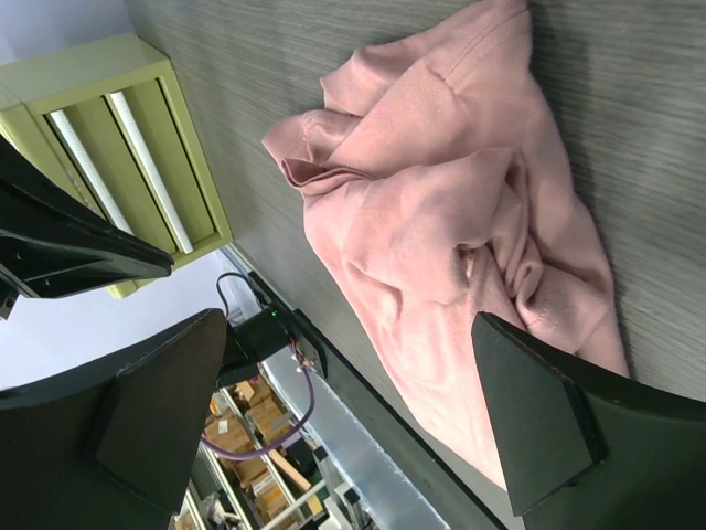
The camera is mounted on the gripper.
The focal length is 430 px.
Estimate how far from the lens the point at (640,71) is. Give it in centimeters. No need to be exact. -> Roughly 12 centimeters
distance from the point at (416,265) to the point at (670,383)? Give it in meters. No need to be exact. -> Roughly 0.10 meters
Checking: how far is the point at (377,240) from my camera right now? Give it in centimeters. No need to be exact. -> Roughly 19 centimeters
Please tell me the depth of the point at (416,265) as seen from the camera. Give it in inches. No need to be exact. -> Roughly 7 inches
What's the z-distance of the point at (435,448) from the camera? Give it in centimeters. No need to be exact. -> Roughly 40 centimeters
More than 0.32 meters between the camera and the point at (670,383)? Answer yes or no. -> No
